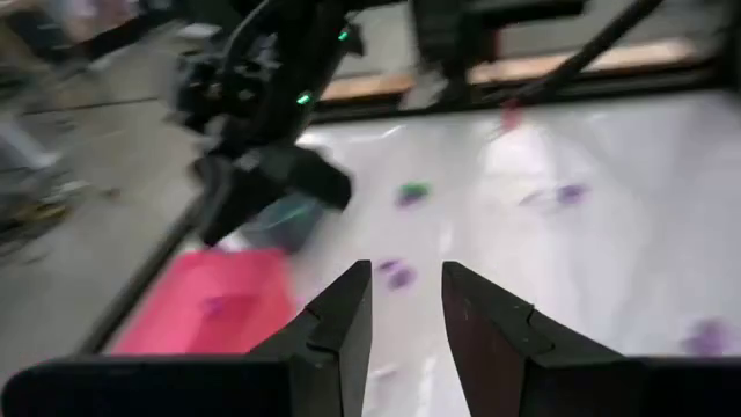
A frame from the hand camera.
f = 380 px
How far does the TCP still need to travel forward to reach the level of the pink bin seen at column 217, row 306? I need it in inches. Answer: 10.3 in.
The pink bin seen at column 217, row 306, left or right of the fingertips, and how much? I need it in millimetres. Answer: Left 187 mm.
